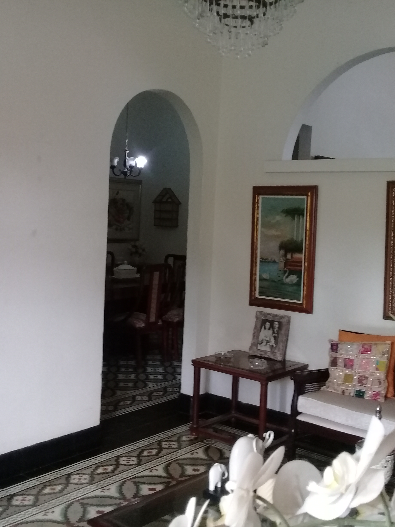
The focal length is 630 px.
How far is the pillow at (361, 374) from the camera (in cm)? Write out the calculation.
Endpoints: (328, 370), (386, 370)
Real span ≈ 37.2 cm
Span in the image = 386 − 328 = 58 px
Depth = focal length × real span ÷ span in the image = 630 × 37.2 ÷ 58 = 404.1 cm
